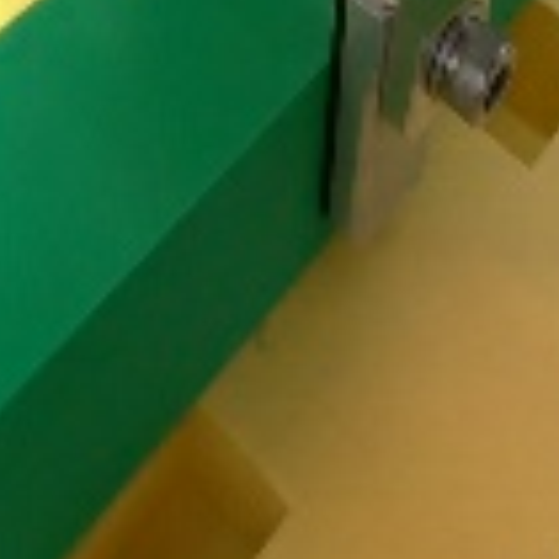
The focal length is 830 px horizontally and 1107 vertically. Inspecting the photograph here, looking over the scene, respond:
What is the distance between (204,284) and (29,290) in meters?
0.03

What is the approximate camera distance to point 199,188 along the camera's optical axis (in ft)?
0.35

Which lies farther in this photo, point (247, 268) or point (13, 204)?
point (247, 268)

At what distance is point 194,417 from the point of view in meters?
0.14

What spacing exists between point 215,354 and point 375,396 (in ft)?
0.09

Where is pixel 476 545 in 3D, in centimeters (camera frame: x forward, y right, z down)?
(12.6, 2.9, 3.0)

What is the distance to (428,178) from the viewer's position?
15.6 cm

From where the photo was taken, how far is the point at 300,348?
13.8 centimetres

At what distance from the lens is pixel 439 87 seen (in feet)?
0.38

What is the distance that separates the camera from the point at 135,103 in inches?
4.38

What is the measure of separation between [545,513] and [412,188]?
4.9cm

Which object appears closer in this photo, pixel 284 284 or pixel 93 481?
pixel 93 481

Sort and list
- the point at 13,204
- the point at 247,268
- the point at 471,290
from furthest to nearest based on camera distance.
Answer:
the point at 471,290 > the point at 247,268 > the point at 13,204

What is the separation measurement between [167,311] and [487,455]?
0.181 ft

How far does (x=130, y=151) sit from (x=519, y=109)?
0.12 metres

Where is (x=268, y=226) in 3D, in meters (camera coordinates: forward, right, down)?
(0.124, -0.002, -0.006)

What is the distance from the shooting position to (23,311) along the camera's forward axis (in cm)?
9.6

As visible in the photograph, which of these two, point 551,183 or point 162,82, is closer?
point 162,82

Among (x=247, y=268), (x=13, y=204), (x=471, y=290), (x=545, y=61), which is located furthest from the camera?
(x=545, y=61)

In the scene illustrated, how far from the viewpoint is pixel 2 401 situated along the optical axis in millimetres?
91

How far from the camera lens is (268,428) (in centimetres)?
13.2

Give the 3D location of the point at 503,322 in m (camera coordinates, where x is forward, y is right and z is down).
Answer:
(0.143, 0.038, 0.005)

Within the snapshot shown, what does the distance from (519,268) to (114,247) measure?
0.256ft
